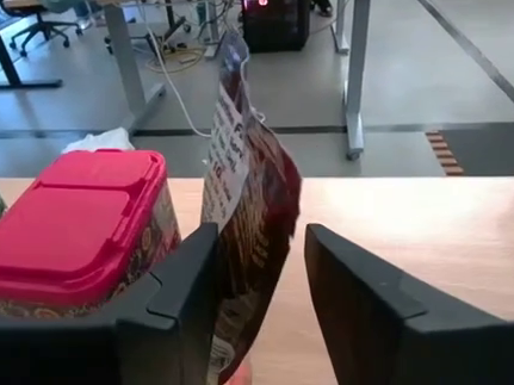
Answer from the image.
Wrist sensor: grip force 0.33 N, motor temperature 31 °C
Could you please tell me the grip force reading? It is 0.33 N.
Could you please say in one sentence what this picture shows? A robot's black gripper is positioned around a shiny, printed packet above a light wooden table, with a pink-lidded container to the left.
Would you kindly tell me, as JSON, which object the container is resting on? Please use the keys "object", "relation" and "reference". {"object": "container", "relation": "on", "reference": "table"}
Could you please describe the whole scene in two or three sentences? In the foreground, two black gripper fingers are on either side of a crinkled brown and red packet with printed text, over a light wooden tabletop. A patterned container with a bright pink lid stands to the left. Behind the table is a grey floor with desk legs, cables, a wheeled office chair and a dark box-shaped device with a red light.
pointing at the packet at (x=249, y=196): required horizontal and vertical move
No need to be exact. Use a full sentence. In the wrist camera view, aligning the jaws with the packet at (x=249, y=196) takes a move of 5 millimeters left and 15 millimeters up.
